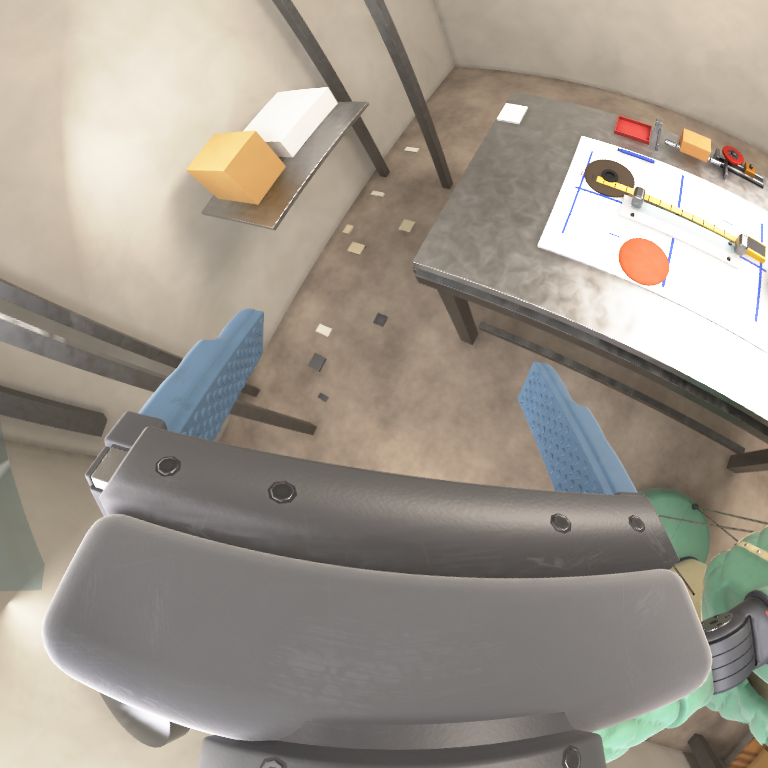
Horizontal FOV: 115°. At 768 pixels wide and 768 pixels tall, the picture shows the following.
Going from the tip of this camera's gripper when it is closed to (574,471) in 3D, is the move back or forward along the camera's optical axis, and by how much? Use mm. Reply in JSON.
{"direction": "back", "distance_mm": 44}

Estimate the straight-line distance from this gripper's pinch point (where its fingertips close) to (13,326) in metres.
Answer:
1.069

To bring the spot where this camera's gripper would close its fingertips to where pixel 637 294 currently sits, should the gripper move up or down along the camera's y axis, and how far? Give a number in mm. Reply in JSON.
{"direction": "up", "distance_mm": 260}

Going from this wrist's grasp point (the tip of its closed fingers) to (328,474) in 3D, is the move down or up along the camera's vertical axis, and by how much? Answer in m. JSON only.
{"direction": "down", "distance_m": 0.027}

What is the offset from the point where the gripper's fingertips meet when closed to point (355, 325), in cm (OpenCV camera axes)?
(-17.2, -32.8, 203.8)

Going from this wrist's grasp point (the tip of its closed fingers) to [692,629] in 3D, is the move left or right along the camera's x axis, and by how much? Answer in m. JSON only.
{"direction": "right", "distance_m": 0.049}

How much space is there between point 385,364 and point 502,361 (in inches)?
24.59

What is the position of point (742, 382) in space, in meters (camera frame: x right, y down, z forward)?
(1.063, -0.004, 0.775)

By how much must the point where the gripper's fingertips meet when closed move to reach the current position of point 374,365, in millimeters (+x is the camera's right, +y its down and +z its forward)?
(-58, -90, 1931)

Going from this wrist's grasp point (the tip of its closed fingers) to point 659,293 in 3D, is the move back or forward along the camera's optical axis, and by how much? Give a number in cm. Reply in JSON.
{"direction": "forward", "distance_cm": 76.8}

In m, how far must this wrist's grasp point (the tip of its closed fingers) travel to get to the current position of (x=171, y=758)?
1.037

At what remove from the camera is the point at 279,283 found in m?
2.244

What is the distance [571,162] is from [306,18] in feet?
5.322

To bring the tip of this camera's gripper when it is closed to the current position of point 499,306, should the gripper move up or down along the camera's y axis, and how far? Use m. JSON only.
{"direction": "up", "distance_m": 0.239}

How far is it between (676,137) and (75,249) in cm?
249.3

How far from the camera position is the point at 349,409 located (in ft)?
6.796

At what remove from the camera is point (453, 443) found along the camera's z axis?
1.831 meters

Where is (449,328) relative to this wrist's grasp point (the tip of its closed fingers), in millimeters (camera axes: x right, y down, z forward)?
(341, -283, 1831)

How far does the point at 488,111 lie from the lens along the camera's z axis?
2283 mm

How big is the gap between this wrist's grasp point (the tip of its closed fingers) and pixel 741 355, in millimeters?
1252
